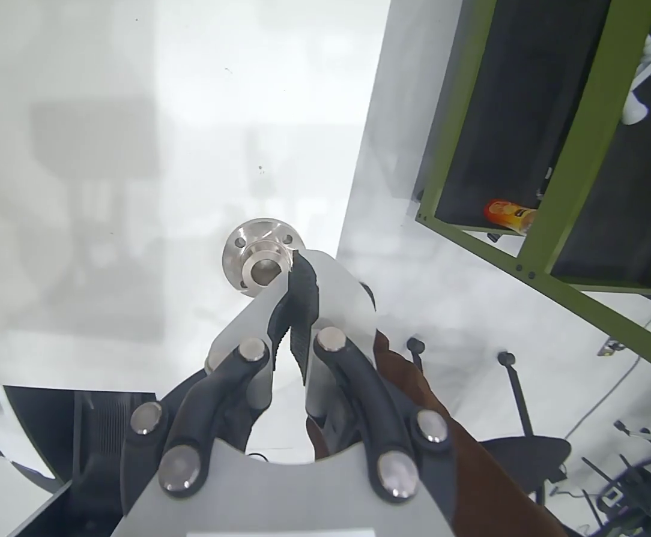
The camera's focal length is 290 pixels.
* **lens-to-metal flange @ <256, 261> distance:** 17.2 cm
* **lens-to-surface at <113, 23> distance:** 12.5 cm
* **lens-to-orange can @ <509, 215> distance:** 74.9 cm
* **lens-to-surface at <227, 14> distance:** 13.5 cm
